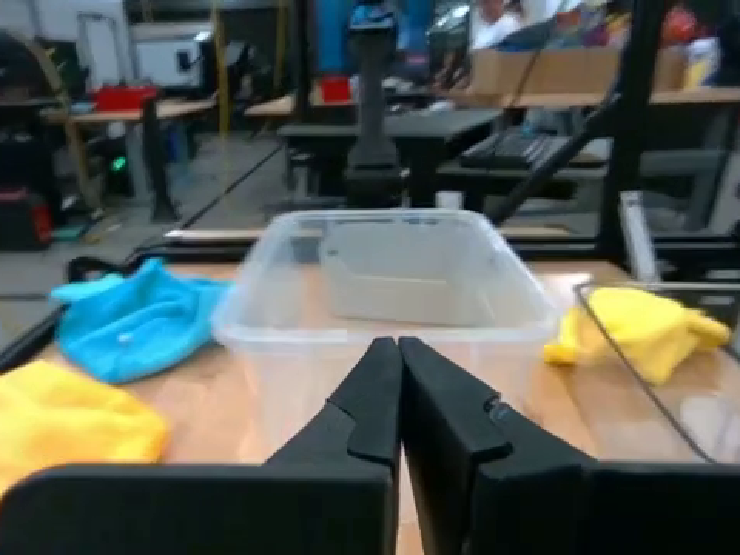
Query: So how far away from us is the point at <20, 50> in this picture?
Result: The point at <20, 50> sits 3.81 meters from the camera.
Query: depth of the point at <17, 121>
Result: The camera's distance to the point at <17, 121> comes out to 3.78 meters.
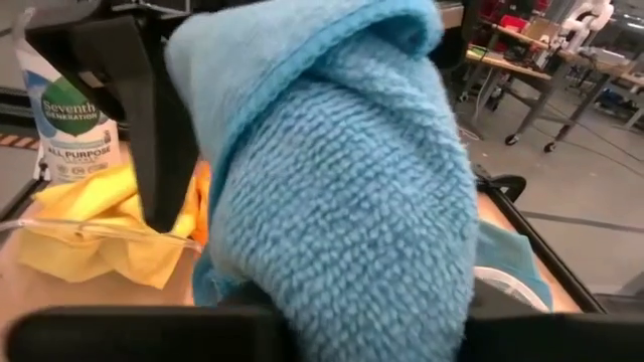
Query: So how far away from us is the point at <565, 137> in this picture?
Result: The point at <565, 137> sits 3.54 meters from the camera.
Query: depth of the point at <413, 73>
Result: The camera's distance to the point at <413, 73> comes out to 0.07 meters.
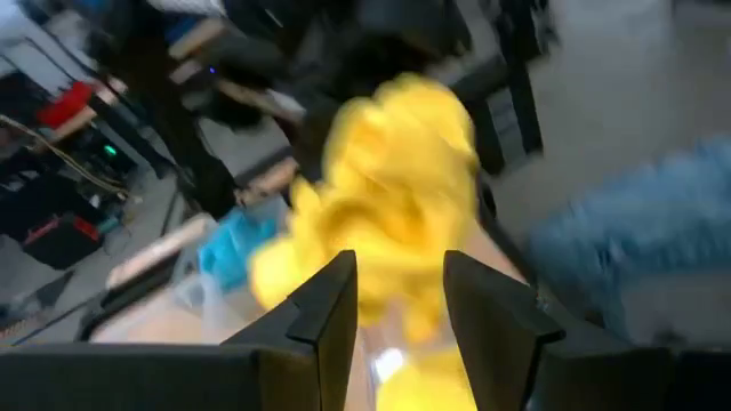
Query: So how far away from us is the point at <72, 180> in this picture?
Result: The point at <72, 180> sits 3.89 meters from the camera.
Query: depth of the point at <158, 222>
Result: The camera's distance to the point at <158, 222> comes out to 3.33 meters.
